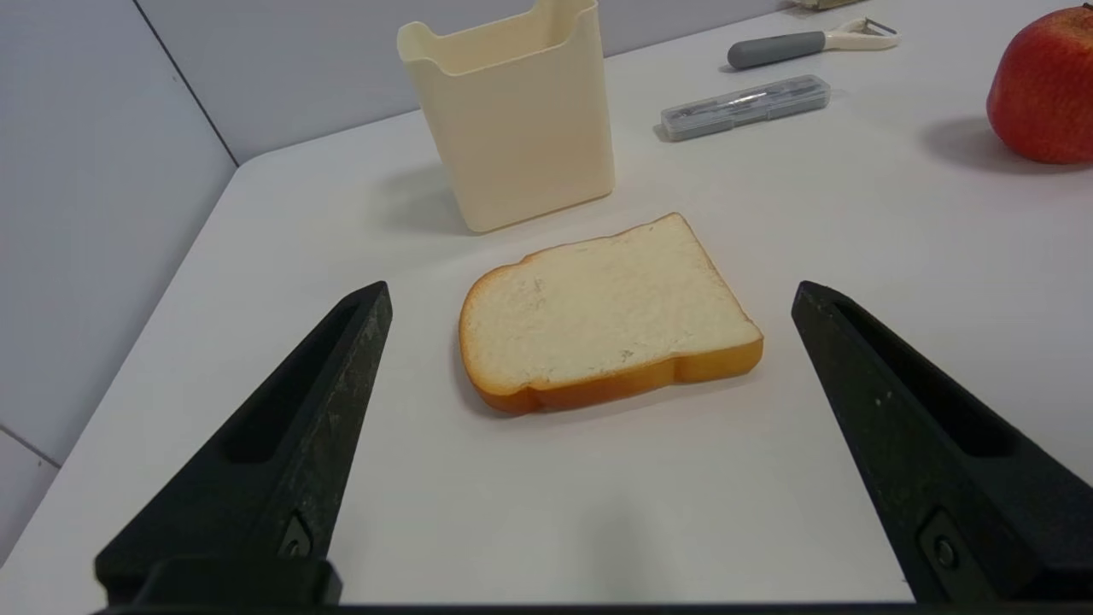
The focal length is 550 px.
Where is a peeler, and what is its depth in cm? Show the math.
Pixel: (863, 35)
Opposite edges: (727, 53), (894, 30)
Span in pixels = √((894 − 727)² + (53 − 30)²) = 169 px
Actual span ≈ 14.9 cm
Depth = focal length × actual span ÷ span in pixels = 550 × 14.9 ÷ 169 = 48.5 cm
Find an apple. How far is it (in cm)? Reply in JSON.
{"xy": [1042, 90], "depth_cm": 29.2}
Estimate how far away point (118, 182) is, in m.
0.411
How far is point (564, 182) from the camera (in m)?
0.369
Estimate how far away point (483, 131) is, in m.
0.333
